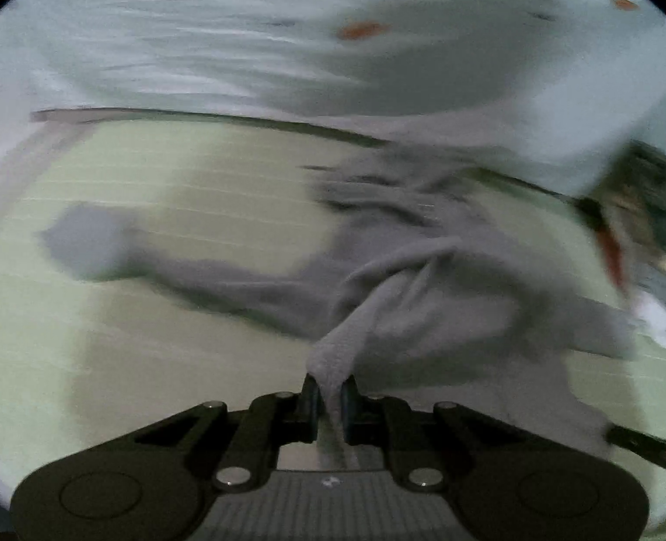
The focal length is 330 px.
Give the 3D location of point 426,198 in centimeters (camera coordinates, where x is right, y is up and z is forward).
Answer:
(12.3, 9.7, 41.3)

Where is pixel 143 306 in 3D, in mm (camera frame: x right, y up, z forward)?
(-176, -30, 266)

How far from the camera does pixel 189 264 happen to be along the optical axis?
301mm

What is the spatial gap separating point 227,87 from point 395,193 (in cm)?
37.6

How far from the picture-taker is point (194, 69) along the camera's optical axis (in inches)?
18.95

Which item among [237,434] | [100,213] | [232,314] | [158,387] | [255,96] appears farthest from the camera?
[255,96]

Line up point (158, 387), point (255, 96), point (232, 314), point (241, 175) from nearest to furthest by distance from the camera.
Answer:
point (158, 387) < point (232, 314) < point (241, 175) < point (255, 96)

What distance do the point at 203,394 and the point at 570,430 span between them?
1.105ft

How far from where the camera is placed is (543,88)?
1.338 ft

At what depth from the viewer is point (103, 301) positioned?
0.26m

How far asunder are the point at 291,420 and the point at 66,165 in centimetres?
61.8

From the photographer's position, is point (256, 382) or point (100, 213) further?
point (100, 213)

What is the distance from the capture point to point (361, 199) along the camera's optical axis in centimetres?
39.2

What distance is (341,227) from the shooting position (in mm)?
366

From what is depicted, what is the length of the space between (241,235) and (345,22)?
0.38 metres

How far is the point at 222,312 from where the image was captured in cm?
27.5

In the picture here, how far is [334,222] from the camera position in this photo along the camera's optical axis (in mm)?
377

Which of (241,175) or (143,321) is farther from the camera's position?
(241,175)

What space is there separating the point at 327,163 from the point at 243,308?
0.29 m

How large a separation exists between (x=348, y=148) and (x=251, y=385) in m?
0.42

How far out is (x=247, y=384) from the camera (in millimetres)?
236

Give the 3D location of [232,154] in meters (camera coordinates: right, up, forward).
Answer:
(-0.150, 0.177, 0.457)

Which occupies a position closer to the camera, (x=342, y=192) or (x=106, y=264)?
(x=106, y=264)
